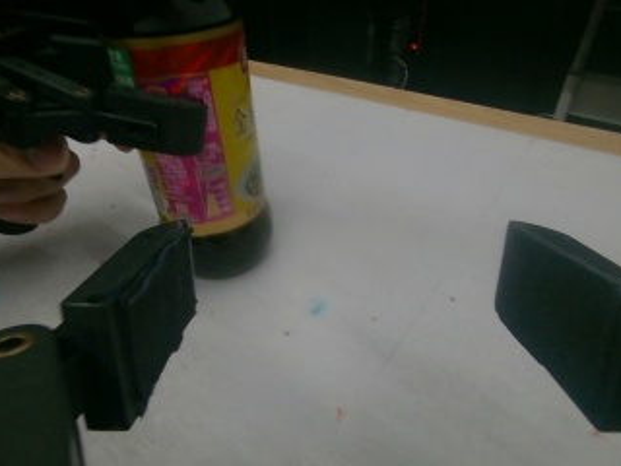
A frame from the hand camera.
1. Is the surface at 414,131 nearer to the point the photo was taken from than the surface at 391,61?
yes
2. Is the surface at 24,247 nearer to the point the photo was taken from than the surface at 229,350?
no
3. Is the surface at 565,96 nearer to the point the photo was taken from than the surface at 76,321?
no
4. What's the distance to the surface at 379,441 from the camera position?
0.168 metres
